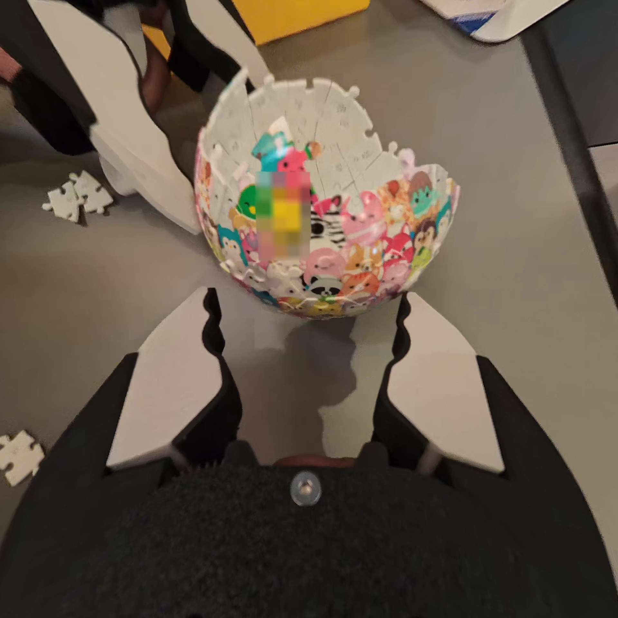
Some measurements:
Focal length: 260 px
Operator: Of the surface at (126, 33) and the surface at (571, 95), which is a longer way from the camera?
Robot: surface at (571, 95)
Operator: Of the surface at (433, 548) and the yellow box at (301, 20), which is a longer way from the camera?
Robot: yellow box at (301, 20)
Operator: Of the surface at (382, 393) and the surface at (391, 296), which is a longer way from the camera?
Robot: surface at (391, 296)
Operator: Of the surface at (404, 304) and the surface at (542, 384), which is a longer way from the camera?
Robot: surface at (542, 384)
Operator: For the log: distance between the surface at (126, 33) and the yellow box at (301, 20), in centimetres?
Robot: 18.5
